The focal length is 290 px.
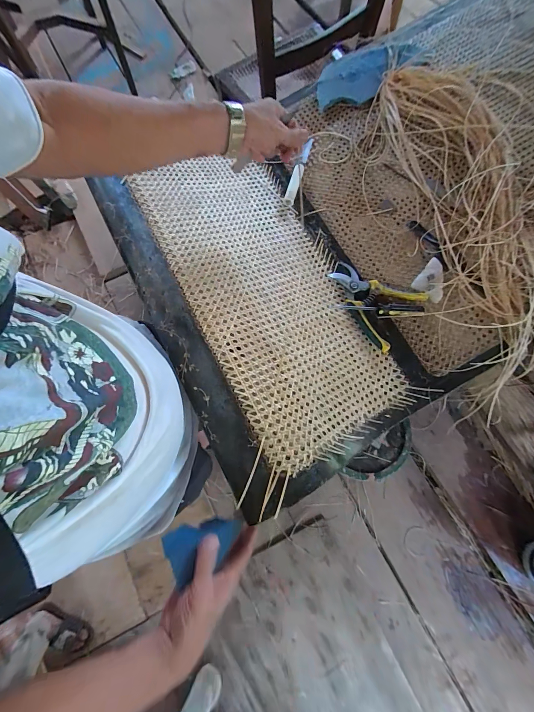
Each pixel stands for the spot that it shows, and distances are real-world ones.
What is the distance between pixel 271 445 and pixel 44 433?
272 mm

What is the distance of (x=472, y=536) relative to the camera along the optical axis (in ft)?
3.642

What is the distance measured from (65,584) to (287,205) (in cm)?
160.3

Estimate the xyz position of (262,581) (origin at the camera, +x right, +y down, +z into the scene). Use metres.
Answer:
(-0.019, 0.865, 1.102)

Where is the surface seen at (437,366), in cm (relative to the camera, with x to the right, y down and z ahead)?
(31.6, 1.9, 53.2)

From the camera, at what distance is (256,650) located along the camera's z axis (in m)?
1.035

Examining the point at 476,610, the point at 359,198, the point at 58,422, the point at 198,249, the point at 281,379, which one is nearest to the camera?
the point at 58,422

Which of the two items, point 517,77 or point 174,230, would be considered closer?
point 174,230

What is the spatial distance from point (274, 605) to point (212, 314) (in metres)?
1.182

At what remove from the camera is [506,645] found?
1.021m

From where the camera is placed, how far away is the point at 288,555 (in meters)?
1.131

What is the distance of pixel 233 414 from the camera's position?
0.417 meters

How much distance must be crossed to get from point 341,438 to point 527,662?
1.360m

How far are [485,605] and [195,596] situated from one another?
1314 millimetres

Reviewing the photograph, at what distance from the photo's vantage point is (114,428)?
0.249 m

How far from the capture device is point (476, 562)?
3.605 ft

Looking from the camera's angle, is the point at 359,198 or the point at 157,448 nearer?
the point at 157,448

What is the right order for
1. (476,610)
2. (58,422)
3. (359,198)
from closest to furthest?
(58,422)
(359,198)
(476,610)

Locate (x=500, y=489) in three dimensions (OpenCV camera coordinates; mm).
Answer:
(927, 529, 1139)

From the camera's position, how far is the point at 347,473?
0.893 metres

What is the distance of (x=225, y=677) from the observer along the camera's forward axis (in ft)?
3.341

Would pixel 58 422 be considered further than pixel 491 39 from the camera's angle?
No

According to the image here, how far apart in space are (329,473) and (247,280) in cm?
34.0
